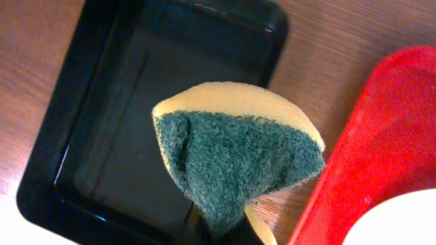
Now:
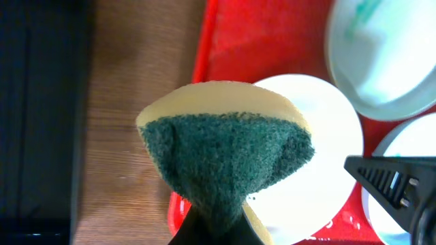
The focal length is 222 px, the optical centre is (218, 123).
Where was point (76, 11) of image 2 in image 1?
[245, 75]
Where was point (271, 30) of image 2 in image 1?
[419, 119]
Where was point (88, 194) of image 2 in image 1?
hidden
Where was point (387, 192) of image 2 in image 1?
out of view
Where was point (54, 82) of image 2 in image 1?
hidden
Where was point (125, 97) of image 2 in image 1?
hidden
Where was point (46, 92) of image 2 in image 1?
hidden
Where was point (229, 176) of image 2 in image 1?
moved
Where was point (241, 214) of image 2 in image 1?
on the gripper
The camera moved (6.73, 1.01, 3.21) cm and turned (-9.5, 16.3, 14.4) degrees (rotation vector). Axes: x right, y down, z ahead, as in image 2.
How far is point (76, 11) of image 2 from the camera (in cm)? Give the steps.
Same point in image 1: (245, 75)
Lens distortion: small
Corrected for the turn = (245, 75) rotated by (9.5, -16.3, -14.4) degrees = (163, 36)
Parallax in x = 163 - 76 = 87 px
Pixels from centre = 163 - 218 = -55 px
Depth = (focal length × move right - pixels from centre × move ahead) / parallax = (222 × 6.73 - (-55) × 3.21) / 87 = (1494.06 - (-176.55)) / 87 = 1670.61 / 87 = 19.2 cm
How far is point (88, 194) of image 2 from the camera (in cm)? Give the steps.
Same point in image 1: hidden, so can't triangulate
Depth by eye ≈ 21.2 cm
